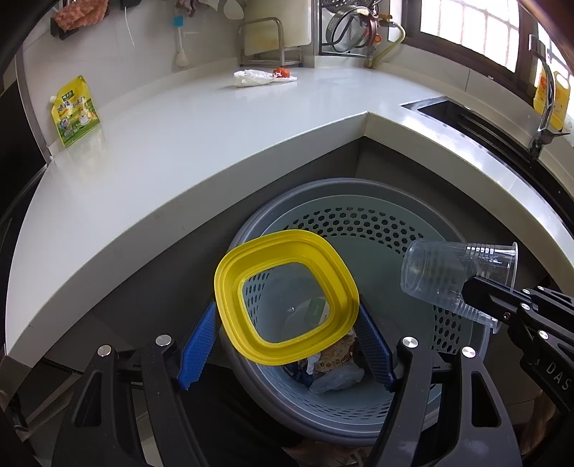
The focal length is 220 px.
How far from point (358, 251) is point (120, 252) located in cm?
29.8

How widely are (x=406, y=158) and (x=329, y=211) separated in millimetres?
130

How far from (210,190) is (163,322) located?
0.487 ft

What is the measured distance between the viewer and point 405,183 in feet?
0.89

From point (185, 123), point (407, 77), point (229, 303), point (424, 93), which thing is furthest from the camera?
point (407, 77)

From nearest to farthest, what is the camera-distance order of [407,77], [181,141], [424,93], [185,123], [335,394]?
[181,141]
[185,123]
[335,394]
[424,93]
[407,77]

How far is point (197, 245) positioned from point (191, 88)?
429 mm

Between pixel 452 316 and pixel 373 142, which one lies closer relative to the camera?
pixel 452 316

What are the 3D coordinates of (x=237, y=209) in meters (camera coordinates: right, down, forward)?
(-0.046, -0.029, 0.198)

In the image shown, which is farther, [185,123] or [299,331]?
[299,331]

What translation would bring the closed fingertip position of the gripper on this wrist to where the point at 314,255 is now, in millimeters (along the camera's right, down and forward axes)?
(16, -26, 0)

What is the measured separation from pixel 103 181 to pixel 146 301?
0.425ft

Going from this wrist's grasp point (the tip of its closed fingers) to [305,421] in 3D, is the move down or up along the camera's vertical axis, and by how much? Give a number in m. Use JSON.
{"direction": "down", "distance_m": 0.080}

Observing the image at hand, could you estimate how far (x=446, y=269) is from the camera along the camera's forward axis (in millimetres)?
126

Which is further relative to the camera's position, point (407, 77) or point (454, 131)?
point (407, 77)

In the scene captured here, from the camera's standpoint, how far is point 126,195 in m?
0.14

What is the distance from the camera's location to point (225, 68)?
540 mm

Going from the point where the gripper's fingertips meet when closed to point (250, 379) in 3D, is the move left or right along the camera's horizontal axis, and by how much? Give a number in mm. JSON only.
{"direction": "left", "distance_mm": 24}

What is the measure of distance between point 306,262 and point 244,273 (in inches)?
1.47

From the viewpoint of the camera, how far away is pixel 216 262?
0.700 ft

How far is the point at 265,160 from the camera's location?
6.81 inches

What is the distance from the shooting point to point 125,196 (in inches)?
5.46

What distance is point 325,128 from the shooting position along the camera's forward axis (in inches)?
7.80

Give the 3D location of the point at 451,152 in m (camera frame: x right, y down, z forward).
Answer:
(0.182, -0.097, 0.179)

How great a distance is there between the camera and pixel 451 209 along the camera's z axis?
23.0 cm

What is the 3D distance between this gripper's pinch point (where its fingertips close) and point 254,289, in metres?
0.10

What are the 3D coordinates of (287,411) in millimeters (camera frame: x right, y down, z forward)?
(0, 109, 109)
